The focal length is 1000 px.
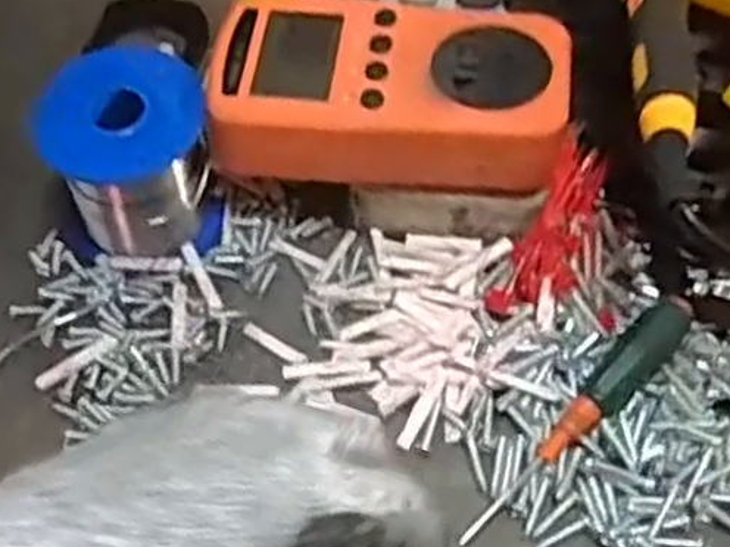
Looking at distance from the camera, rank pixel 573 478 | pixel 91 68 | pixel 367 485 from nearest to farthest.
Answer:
pixel 367 485 < pixel 573 478 < pixel 91 68

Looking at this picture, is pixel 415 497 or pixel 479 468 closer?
pixel 415 497

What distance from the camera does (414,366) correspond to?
1.207ft

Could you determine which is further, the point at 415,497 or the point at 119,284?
the point at 119,284

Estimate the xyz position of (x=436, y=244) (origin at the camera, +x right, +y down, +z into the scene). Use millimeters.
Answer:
(28, -11, 395)

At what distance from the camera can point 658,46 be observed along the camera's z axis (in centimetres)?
34.9

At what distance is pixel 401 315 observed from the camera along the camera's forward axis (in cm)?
37.8

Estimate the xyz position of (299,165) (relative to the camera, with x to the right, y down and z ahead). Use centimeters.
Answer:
(-2.4, -3.9, 37.0)

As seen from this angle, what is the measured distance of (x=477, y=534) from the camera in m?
0.334

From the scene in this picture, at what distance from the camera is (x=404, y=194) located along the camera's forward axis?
1.263ft

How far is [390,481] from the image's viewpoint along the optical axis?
0.244 meters

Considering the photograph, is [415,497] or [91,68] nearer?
[415,497]

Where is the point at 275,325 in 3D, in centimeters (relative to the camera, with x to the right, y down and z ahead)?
(-3.4, 2.0, 38.3)

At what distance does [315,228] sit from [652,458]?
0.156 meters

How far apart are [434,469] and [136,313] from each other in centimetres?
12.9

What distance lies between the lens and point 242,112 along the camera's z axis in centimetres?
36.2

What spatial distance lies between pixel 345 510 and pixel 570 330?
172 millimetres

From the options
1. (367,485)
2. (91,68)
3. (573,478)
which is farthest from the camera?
(91,68)

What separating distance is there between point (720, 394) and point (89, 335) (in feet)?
0.762

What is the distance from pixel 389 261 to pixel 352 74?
0.242 feet

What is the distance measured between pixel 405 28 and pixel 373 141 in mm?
47

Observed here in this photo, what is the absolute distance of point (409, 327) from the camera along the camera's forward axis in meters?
0.375

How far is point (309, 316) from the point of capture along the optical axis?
382mm
